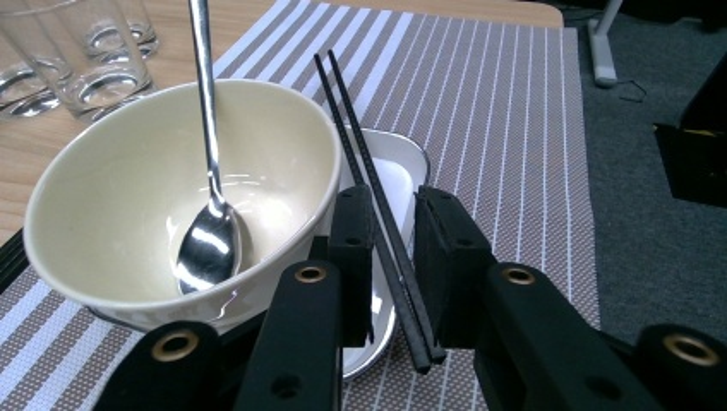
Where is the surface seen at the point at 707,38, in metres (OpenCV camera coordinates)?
(1.433, -0.695, 1.543)

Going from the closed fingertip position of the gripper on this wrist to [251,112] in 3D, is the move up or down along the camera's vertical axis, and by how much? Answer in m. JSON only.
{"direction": "up", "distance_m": 0.055}

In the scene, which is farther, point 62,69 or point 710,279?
point 710,279

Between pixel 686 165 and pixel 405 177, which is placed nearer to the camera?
pixel 405 177

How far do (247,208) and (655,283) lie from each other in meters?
1.005

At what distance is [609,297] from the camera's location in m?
0.838

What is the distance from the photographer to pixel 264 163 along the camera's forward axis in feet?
0.679

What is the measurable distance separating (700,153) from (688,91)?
35.6 centimetres

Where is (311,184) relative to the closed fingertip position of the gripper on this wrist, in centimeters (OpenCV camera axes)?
(-3.5, -1.7, 7.8)

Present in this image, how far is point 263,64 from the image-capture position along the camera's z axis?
0.325 meters

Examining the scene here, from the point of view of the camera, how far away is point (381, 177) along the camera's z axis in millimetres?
230

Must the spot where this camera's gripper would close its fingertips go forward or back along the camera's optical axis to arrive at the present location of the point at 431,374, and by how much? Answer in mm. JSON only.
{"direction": "forward", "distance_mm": 48}

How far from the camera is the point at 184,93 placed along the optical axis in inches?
7.24

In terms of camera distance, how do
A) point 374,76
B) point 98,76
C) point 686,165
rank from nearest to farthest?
point 98,76 → point 374,76 → point 686,165

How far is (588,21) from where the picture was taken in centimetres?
160.1

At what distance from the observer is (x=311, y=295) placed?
0.065m

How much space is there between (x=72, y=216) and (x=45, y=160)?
0.497 feet

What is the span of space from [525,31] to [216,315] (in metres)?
0.362

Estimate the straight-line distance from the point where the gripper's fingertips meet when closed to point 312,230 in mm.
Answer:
25

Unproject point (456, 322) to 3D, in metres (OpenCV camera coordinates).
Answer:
(0.020, 0.025, 0.078)

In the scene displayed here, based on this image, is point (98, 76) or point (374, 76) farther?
point (374, 76)

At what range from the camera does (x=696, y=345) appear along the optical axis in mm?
54

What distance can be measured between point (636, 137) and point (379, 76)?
1221 mm

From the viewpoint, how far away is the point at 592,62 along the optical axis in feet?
4.736

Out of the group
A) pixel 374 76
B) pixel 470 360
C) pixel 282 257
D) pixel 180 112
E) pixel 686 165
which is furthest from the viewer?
pixel 686 165

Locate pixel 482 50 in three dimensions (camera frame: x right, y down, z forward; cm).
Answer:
(10.6, -13.7, 32.7)

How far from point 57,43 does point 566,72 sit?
36.2cm
